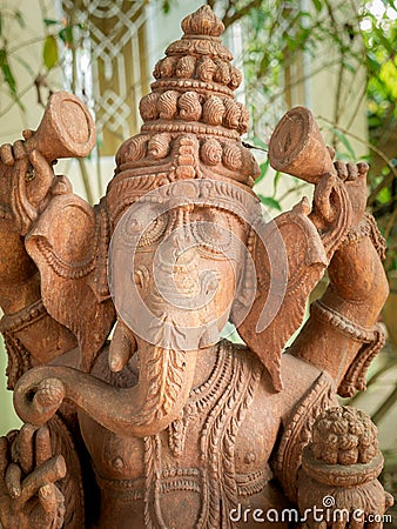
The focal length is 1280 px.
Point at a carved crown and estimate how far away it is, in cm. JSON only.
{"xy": [190, 114], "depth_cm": 163.2}
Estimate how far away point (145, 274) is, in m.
1.56
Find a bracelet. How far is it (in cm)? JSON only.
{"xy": [363, 353], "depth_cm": 176.9}
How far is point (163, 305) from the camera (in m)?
1.52
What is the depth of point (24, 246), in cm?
166.4
